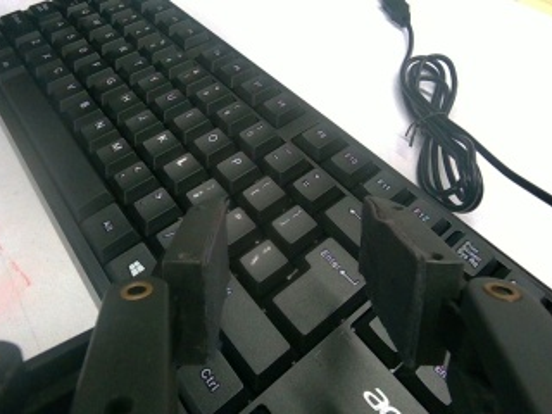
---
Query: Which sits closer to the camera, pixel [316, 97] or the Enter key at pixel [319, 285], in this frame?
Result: The nearer one is the Enter key at pixel [319, 285].
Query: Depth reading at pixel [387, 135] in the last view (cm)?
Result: The camera is 20.8 cm from pixel [387, 135] in the last view.
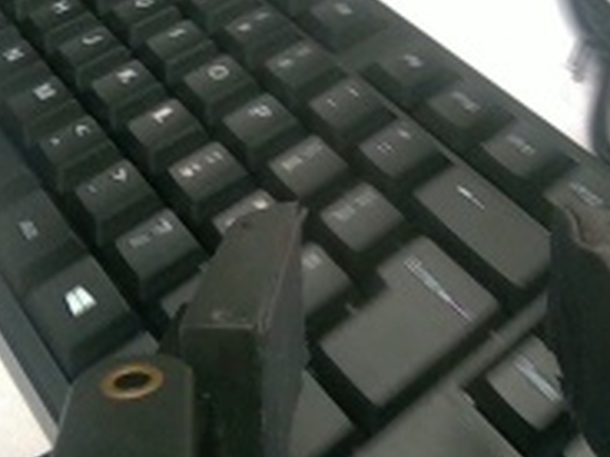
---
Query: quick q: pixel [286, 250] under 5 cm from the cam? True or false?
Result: false
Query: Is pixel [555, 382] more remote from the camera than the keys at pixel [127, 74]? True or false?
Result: false
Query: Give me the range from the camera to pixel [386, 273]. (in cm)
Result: Close to 14.7 cm.
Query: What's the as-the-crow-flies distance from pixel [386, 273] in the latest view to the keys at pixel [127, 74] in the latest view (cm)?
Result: Approximately 8.9 cm.
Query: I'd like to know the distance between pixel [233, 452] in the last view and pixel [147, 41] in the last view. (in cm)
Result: Looks like 14.4 cm.
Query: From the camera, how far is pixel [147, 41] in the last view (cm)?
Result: Looks like 19.5 cm.
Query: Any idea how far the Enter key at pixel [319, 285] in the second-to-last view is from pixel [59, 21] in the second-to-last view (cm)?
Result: The distance is about 23.5 cm.
